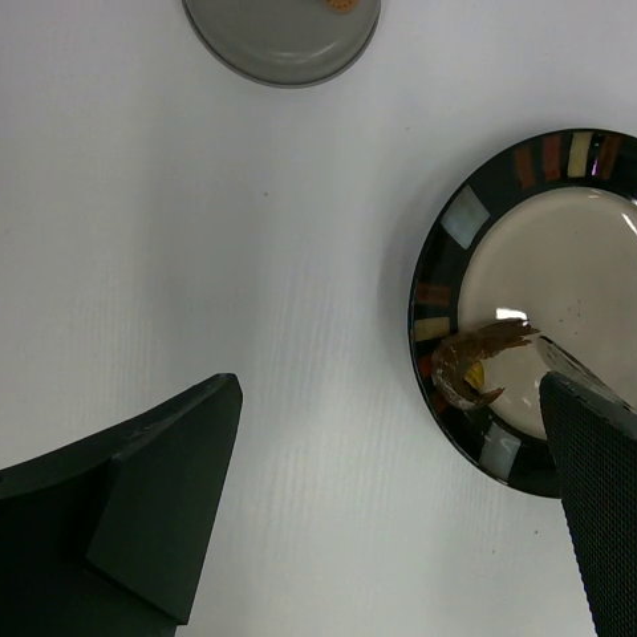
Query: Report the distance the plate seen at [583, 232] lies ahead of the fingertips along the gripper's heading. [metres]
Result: Still 0.168 m.
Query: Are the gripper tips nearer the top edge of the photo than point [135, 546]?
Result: Yes.
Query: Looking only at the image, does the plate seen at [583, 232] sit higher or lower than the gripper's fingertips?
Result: In the image, the plate seen at [583, 232] appears higher than the gripper's fingertips.
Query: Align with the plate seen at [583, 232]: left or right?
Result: For the plate seen at [583, 232], it's right.
